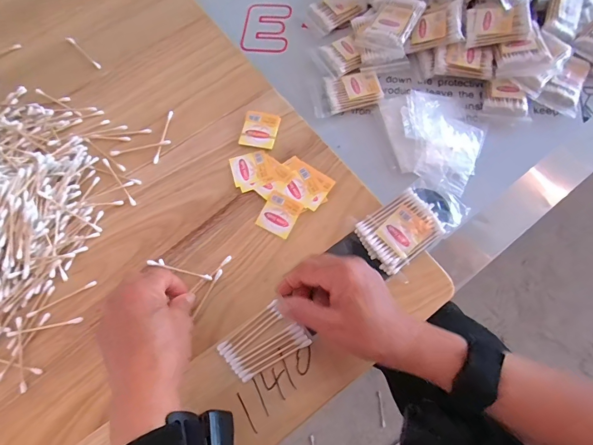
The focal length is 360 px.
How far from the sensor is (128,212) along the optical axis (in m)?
0.401

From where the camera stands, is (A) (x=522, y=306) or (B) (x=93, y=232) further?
(A) (x=522, y=306)

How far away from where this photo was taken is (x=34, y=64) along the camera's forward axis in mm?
470

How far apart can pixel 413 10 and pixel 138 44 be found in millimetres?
363

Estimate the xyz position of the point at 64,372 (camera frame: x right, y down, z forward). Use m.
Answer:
(-0.224, 0.145, 0.347)

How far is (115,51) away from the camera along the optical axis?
46.9 cm

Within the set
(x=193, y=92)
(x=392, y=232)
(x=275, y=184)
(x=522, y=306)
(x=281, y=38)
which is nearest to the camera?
(x=392, y=232)

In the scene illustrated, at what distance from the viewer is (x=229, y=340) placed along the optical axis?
348 mm

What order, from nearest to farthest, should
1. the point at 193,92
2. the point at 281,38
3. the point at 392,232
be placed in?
the point at 392,232 < the point at 193,92 < the point at 281,38

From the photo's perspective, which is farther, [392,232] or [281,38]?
[281,38]

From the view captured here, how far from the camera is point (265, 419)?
1.072ft

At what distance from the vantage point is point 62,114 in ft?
1.430

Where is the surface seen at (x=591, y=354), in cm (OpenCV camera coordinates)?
(65.5, 29.4, 79.9)

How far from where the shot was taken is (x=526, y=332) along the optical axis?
0.818 metres

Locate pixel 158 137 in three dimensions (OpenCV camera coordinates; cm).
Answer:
(-16.4, -10.0, 42.8)

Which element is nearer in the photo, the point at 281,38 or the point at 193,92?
the point at 193,92

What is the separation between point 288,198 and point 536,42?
37.5 cm

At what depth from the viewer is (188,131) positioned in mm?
430

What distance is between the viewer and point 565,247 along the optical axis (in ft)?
2.843

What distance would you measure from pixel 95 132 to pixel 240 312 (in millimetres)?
280

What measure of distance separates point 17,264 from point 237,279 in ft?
0.718

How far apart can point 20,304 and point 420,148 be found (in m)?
0.475

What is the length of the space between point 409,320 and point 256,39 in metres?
0.460
